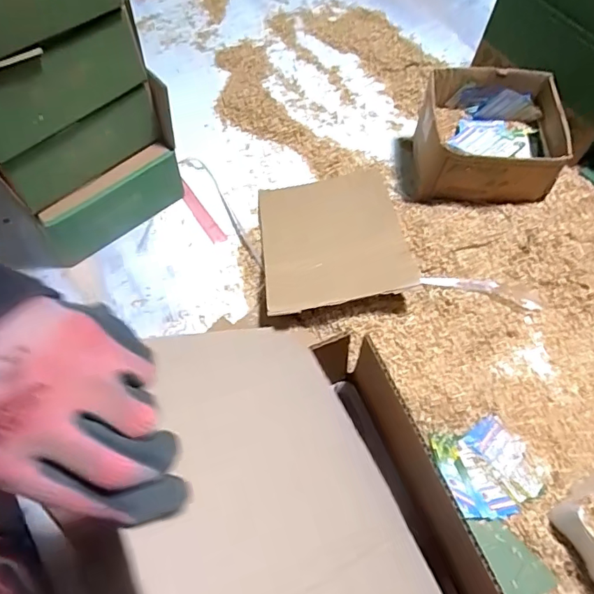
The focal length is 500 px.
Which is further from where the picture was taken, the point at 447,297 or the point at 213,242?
the point at 213,242

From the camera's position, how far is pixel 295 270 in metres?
0.629

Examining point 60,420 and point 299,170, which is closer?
point 60,420

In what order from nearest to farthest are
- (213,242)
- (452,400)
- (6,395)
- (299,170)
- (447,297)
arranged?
(6,395), (452,400), (447,297), (213,242), (299,170)

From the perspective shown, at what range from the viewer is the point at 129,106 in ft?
1.927

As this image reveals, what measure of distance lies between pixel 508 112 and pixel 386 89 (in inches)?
9.53

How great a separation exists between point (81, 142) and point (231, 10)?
0.556m

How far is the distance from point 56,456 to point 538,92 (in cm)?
74.3

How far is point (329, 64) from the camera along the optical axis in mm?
915

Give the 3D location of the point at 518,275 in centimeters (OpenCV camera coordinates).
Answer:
(29.7, -2.9, 66.5)

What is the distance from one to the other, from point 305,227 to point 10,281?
467 mm

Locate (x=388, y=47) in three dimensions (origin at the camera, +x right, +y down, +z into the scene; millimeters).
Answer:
(170, -462, 919)

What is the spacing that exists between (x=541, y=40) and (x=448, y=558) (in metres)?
0.750

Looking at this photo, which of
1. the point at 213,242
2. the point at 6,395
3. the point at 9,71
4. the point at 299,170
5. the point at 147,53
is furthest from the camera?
the point at 147,53

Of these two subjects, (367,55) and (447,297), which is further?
(367,55)

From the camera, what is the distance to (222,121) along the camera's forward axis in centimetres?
81.3

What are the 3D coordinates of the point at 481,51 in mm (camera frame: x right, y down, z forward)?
(305, -407, 823)

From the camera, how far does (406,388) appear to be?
0.566 m

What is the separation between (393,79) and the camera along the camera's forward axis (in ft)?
2.907

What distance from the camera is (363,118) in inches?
32.78

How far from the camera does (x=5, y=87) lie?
463mm

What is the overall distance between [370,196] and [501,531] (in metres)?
0.451

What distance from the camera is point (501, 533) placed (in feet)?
1.626
